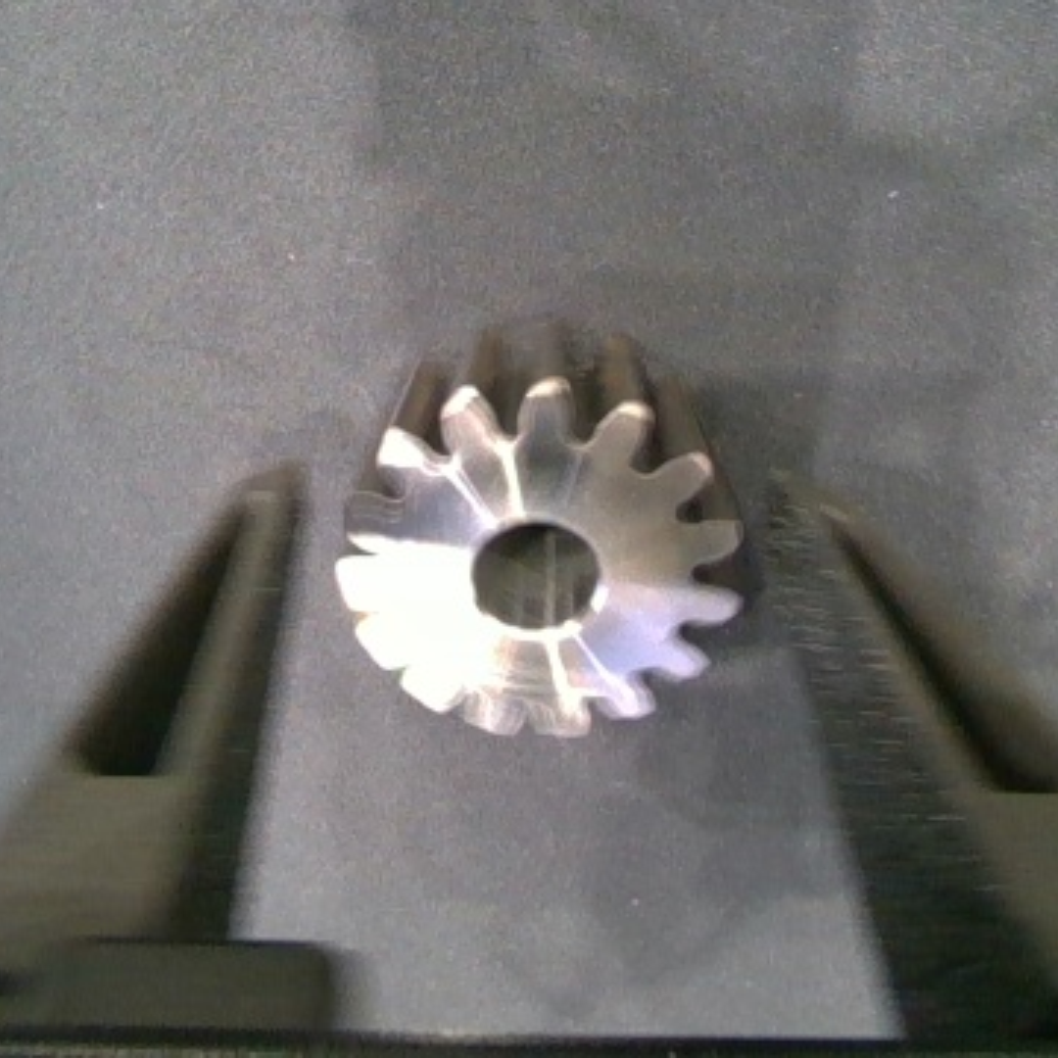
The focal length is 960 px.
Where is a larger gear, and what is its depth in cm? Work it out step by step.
Pixel: (521, 589)
Endpoints: (360, 555), (730, 555)
Size in pixels = 730 - 360 = 370 px
True size ≈ 4.5 cm
Distance from the camera = focal length × true size / size in pixels = 960 × 4.5 / 370 = 11.7 cm
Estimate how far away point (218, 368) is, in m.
0.140
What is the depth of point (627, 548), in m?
0.115
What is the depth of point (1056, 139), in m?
0.116
